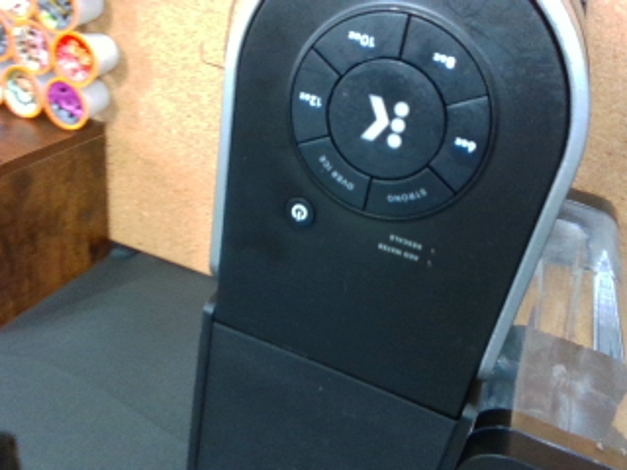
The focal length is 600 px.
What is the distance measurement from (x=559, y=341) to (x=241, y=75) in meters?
0.212

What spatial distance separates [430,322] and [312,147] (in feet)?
0.250

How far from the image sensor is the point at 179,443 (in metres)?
0.473

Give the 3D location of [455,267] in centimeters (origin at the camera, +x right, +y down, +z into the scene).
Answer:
(4.5, 1.1, 20.6)

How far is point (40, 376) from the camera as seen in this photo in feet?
1.644

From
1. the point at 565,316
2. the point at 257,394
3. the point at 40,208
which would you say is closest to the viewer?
the point at 257,394

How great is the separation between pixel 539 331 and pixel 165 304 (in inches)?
15.93

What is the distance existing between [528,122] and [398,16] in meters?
0.049

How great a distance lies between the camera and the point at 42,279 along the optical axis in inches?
24.01

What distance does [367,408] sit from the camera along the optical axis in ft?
0.808

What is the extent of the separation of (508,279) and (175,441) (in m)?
0.359

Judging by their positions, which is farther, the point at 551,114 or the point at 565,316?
the point at 565,316

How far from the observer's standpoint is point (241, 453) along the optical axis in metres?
0.288

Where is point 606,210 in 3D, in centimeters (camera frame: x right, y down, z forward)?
(21.7, -1.8, 46.3)

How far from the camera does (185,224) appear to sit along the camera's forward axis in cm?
64.9

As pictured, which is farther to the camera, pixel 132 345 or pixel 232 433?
pixel 132 345

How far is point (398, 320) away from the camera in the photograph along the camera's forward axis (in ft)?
0.732

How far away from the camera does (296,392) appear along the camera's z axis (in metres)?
0.258

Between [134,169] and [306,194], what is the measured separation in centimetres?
47.5

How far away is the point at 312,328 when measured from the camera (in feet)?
0.787

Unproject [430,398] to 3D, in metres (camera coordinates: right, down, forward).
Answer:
(0.041, 0.064, 0.233)

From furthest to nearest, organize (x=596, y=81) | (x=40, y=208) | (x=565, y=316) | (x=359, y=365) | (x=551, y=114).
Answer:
(x=40, y=208), (x=596, y=81), (x=565, y=316), (x=359, y=365), (x=551, y=114)

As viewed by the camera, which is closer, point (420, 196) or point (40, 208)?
point (420, 196)
